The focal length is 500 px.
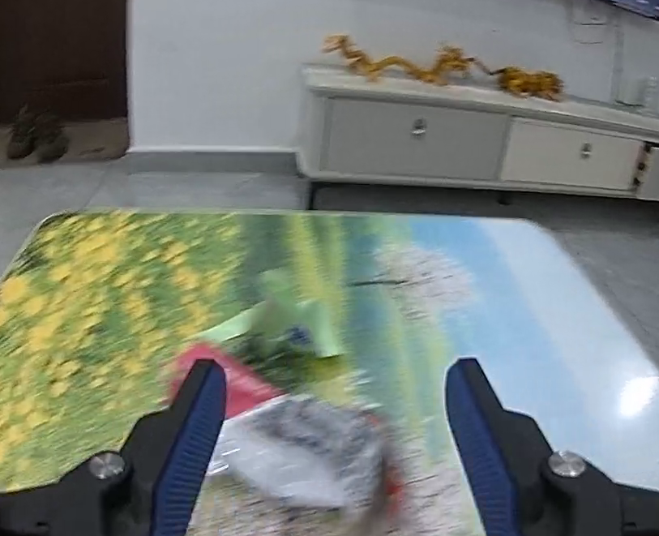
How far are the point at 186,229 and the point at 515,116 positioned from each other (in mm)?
1272

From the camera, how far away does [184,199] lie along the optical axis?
155.3cm

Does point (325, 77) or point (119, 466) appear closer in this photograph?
point (119, 466)

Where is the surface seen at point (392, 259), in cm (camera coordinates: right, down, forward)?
(6.1, -0.8, 47.9)

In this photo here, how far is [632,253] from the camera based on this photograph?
152.3 centimetres

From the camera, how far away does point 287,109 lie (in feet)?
5.393

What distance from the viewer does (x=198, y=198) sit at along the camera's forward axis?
1.572m

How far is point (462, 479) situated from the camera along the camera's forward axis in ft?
0.911

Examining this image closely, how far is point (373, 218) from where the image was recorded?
1.798ft

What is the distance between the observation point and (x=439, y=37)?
5.049 feet

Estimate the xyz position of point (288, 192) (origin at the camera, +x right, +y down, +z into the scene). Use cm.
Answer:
(-13.6, -25.1, 164.9)

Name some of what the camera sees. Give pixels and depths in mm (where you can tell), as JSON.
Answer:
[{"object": "red wrapper", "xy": [242, 381], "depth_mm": 291}, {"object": "green wrapper", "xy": [299, 315], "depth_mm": 342}, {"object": "landscape-print table", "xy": [84, 306], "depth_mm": 378}, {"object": "crumpled clear plastic bag", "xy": [299, 449]}]

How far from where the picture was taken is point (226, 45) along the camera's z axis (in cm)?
149.1

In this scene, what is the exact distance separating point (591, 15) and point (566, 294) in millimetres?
1647

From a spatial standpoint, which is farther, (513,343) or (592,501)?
(513,343)

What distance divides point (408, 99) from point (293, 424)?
4.163 ft

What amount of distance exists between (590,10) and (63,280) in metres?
1.931

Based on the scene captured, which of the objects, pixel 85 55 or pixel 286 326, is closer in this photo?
pixel 286 326
